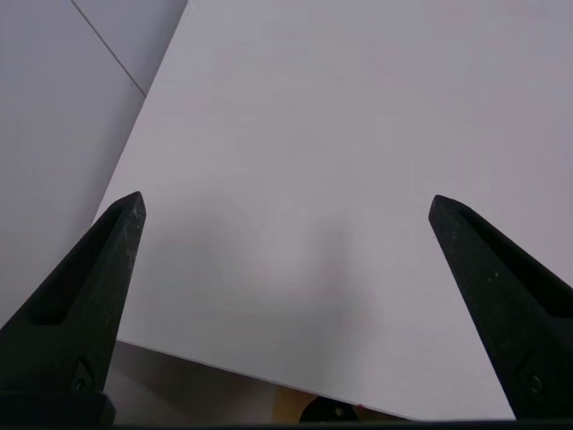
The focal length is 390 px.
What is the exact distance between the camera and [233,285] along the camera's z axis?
22.6cm

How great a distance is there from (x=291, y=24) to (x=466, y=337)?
25.5 cm

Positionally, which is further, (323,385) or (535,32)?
(535,32)

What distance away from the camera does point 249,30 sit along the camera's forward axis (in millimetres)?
317

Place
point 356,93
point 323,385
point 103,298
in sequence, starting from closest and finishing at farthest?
point 103,298 → point 323,385 → point 356,93

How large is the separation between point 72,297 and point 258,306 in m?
0.15

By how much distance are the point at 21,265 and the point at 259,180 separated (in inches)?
6.23

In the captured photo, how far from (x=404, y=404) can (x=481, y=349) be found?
0.147 ft

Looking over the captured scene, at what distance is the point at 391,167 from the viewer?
0.24 m

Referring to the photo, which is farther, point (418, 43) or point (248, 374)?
point (418, 43)

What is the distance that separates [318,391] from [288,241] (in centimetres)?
8.3

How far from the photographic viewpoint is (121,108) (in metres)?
0.30

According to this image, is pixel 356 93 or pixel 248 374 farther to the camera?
pixel 356 93

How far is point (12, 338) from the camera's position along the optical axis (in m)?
0.07

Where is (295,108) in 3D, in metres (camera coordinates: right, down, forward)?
(0.006, -0.074, 0.271)

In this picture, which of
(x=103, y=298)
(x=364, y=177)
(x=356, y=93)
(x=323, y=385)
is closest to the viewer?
(x=103, y=298)

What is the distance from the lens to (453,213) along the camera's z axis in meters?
0.11

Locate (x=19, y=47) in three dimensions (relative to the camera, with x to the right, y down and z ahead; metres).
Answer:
(-0.151, -0.095, 0.207)

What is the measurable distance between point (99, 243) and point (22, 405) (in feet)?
0.14

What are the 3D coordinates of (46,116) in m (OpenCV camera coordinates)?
(-0.150, -0.061, 0.229)

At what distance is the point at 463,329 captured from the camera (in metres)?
0.19

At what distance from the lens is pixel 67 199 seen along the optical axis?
255mm

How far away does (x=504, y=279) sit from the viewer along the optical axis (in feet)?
0.30
